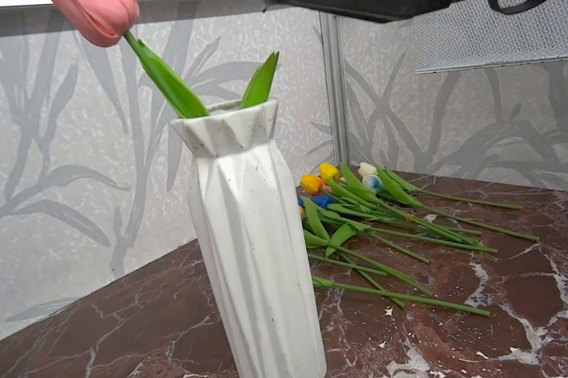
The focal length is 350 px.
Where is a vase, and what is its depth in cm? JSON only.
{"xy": [241, 189], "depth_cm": 22.3}
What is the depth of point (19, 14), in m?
0.466
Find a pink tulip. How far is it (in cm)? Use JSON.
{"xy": [100, 6], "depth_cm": 18.4}
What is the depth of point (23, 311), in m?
0.530
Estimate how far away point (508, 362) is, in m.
0.317
